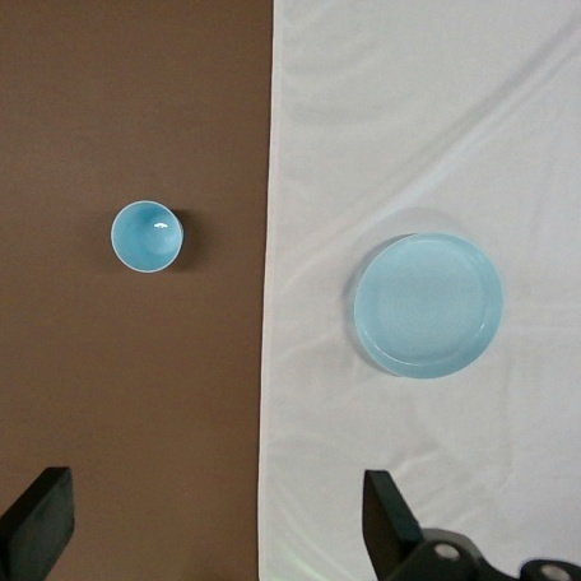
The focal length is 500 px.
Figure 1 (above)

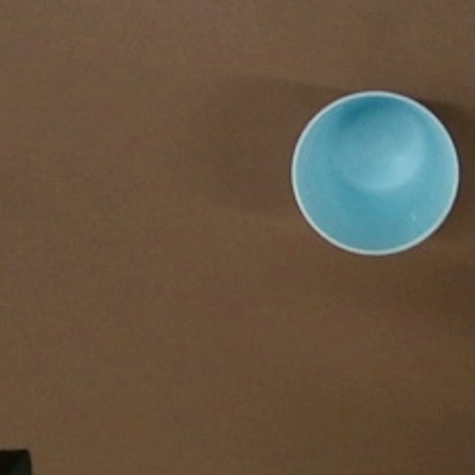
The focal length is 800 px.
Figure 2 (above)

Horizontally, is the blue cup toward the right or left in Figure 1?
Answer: left
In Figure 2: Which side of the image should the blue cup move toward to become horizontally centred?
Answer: left
